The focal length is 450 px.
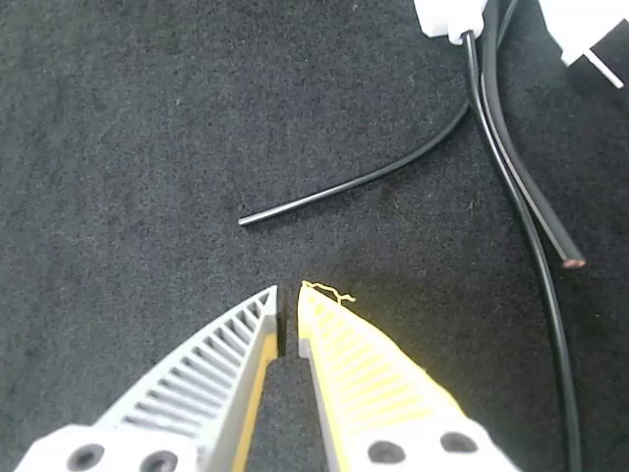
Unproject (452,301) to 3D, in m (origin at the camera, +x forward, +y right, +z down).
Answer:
(0.138, 0.046, 0.022)

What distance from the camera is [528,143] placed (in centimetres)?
14.3

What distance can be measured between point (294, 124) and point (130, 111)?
0.207 ft

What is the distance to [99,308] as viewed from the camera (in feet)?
0.513

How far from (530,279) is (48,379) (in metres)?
0.162

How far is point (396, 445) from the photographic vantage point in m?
0.072

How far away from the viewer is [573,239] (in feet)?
0.448

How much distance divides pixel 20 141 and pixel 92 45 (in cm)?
4.7

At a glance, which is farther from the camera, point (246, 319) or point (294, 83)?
point (294, 83)

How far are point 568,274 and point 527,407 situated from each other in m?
0.041

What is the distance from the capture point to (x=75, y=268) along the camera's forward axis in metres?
0.161

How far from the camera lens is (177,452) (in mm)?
68

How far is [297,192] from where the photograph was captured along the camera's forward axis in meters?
0.152

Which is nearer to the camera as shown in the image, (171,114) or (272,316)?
(272,316)

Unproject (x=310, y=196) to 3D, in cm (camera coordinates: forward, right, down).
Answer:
(15.1, 0.2, -1.2)

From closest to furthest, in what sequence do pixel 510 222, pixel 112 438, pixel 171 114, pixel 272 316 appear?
1. pixel 112 438
2. pixel 272 316
3. pixel 510 222
4. pixel 171 114

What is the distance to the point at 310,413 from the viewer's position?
0.456 ft

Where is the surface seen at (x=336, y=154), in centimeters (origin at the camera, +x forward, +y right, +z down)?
(15.2, 1.1, -2.6)

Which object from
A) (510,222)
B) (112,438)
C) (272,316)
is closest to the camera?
(112,438)

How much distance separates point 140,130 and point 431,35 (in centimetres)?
10.9

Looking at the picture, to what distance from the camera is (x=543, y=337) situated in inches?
5.23

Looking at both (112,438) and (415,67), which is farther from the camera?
(415,67)

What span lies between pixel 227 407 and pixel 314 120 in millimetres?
103
